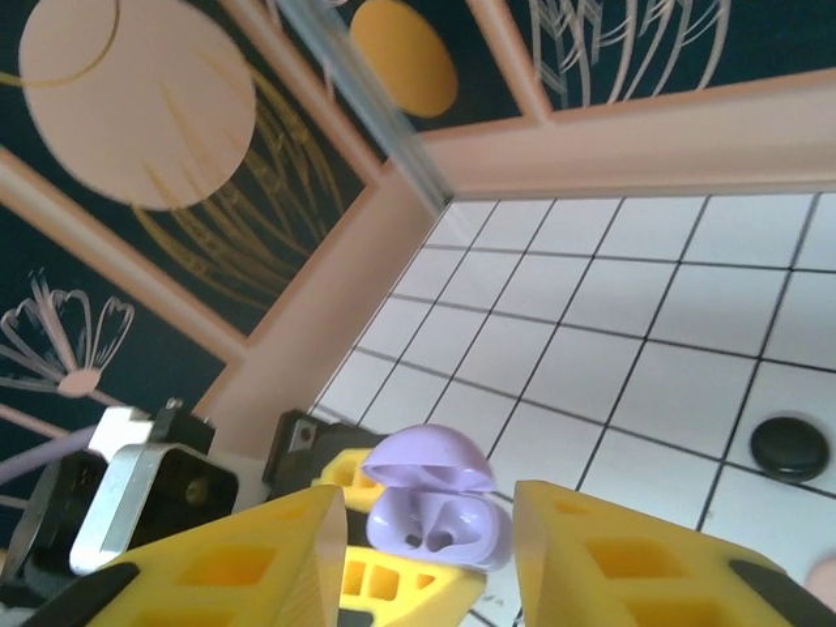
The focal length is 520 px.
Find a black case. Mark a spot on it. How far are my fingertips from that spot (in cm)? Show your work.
Where the fingertips would meet: pixel (429, 509), depth ≈ 9.3 cm
Black case: pixel (789, 447), depth ≈ 37.4 cm
Ahead = object depth - fingertip depth = 37.4 - 9.3 = 28.1 cm
Right of the fingertips ≈ 27.0 cm
Down from the fingertips ≈ 6.0 cm
Total distance = √(ahead² + right² + down²) = √(28.1² + 27.0² + 6.0²) = 39.4 cm
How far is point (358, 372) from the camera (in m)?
0.731
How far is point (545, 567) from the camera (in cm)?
7.2
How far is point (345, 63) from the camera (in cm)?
75.0
